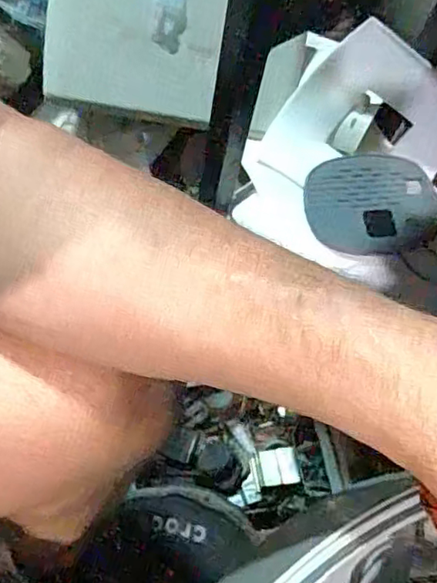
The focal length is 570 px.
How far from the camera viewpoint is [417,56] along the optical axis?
706 millimetres

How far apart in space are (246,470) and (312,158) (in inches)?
17.07

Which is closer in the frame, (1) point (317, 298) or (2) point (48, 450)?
(1) point (317, 298)

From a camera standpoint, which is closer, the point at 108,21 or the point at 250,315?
the point at 250,315

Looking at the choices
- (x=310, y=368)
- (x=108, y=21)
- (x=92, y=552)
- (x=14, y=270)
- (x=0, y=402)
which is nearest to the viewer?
(x=310, y=368)

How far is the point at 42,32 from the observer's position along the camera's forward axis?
0.710 metres

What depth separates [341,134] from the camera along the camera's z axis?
812 mm

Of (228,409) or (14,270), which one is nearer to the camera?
(14,270)

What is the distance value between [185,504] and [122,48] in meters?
0.570

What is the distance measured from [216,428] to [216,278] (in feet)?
1.741

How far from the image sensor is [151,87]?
763mm

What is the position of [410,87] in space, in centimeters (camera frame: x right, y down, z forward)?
(25.1, -26.8, 75.4)

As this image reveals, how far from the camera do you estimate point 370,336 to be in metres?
0.222

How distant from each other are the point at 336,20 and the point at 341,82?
27.3 centimetres

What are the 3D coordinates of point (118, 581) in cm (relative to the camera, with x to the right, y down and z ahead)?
(-10.6, 30.3, 61.0)

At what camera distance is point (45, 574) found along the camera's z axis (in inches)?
24.05

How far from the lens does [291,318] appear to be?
0.734 feet

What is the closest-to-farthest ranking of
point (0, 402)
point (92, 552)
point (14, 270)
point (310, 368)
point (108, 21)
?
point (310, 368) < point (14, 270) < point (0, 402) < point (92, 552) < point (108, 21)

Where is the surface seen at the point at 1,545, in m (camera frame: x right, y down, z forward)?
(-0.272, 0.317, 0.715)

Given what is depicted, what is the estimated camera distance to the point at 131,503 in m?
0.630

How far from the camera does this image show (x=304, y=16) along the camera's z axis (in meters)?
0.515

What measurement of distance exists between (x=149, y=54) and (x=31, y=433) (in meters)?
0.600

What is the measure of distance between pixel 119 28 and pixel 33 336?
1.931 feet
